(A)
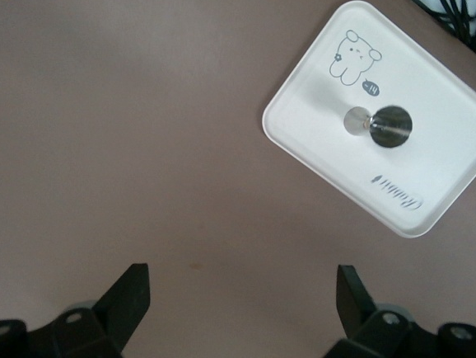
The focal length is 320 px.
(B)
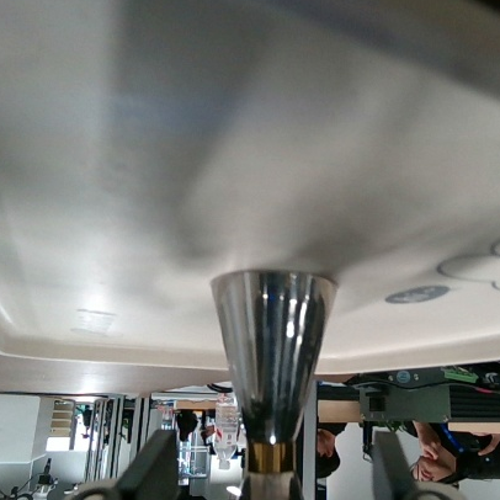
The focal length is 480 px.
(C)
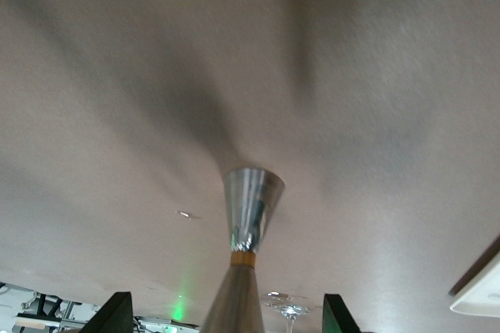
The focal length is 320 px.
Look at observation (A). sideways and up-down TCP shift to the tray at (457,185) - 12.0 inches right, 0.1 inches up
